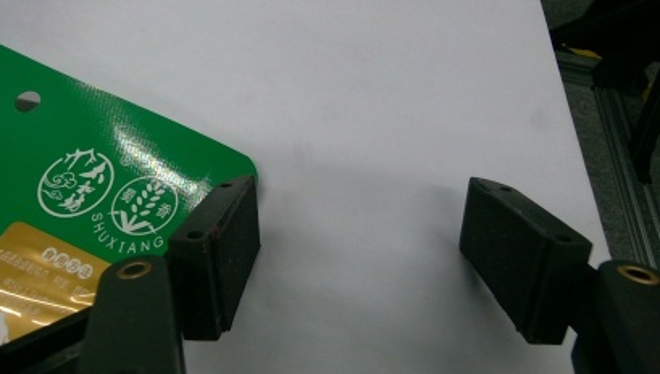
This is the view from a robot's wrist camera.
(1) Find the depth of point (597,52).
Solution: 103.9 cm
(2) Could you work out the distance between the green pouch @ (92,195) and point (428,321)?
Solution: 10.1 cm
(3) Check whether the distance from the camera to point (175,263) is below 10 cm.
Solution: Yes
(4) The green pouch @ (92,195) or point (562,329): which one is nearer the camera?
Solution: Point (562,329)
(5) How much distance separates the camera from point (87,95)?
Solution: 11.6 cm
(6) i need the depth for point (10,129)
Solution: 10.9 cm
